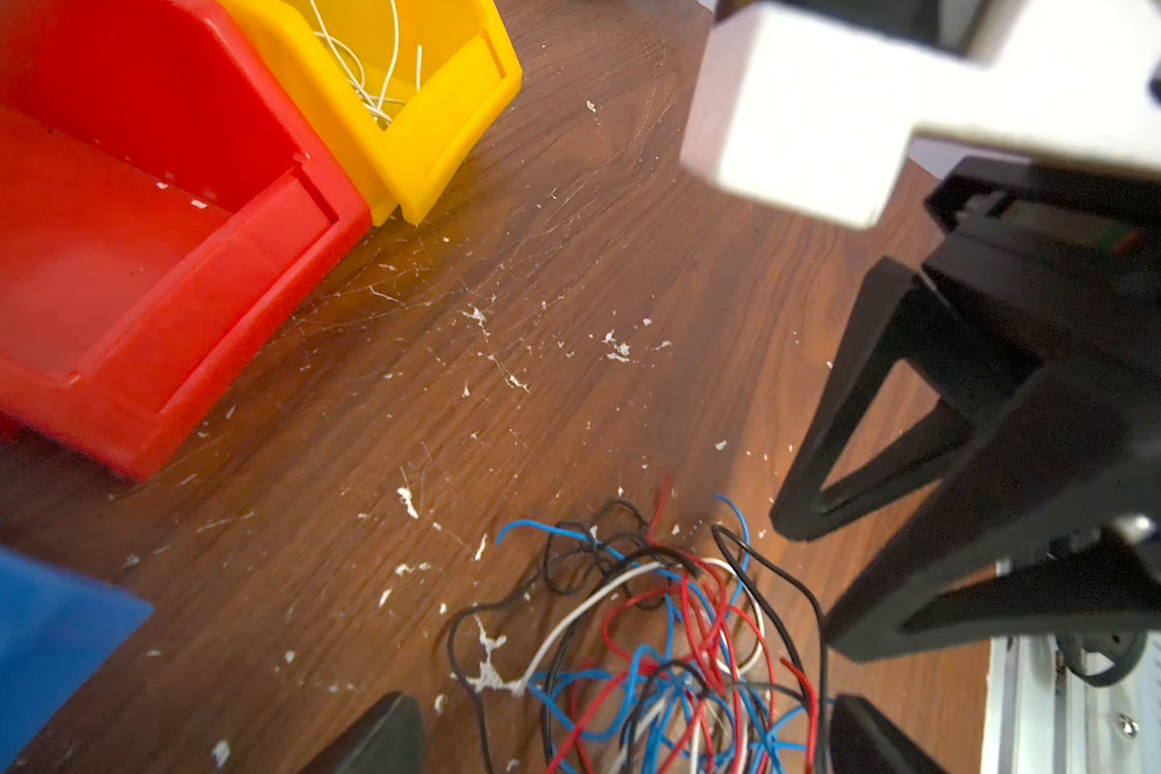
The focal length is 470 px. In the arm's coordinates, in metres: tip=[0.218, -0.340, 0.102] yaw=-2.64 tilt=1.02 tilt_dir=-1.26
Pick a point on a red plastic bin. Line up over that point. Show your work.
Red plastic bin: pixel (152, 202)
Where the gripper would land: (551, 714)
Offset right in the picture: about -0.179 m
Offset up in the picture: about 0.173 m
Picture right, in the arm's axes = (cos(yaw), sin(yaw)) = (cos(-2.64), sin(-2.64)) = (-0.877, -0.481)
Picture up, in the arm's axes = (-sin(yaw), cos(yaw)) = (0.481, -0.877)
Move = offset right * picture right + offset up * picture up = -0.179 * (-0.877, -0.481) + 0.173 * (0.481, -0.877) = (0.240, -0.066) m
Goal = tip + move = (0.218, -0.340) + (0.240, -0.066) = (0.458, -0.406) m
Distance to move = sqrt(0.240^2 + (-0.066)^2) = 0.249 m
Lined up to begin with (within 0.02 m)? 0.249 >= 0.02, so no
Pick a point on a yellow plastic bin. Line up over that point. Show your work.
Yellow plastic bin: pixel (400, 156)
Where the gripper would land: (551, 714)
Offset right in the picture: about -0.082 m
Offset up in the picture: about 0.182 m
Picture right, in the arm's axes = (cos(yaw), sin(yaw)) = (cos(-2.64), sin(-2.64)) = (-0.877, -0.481)
Picture up, in the arm's axes = (-sin(yaw), cos(yaw)) = (0.481, -0.877)
Move = offset right * picture right + offset up * picture up = -0.082 * (-0.877, -0.481) + 0.182 * (0.481, -0.877) = (0.159, -0.120) m
Goal = tip + move = (0.218, -0.340) + (0.159, -0.120) = (0.377, -0.460) m
Distance to move = sqrt(0.159^2 + (-0.120)^2) = 0.199 m
Lined up to begin with (within 0.02 m)? 0.199 >= 0.02, so no
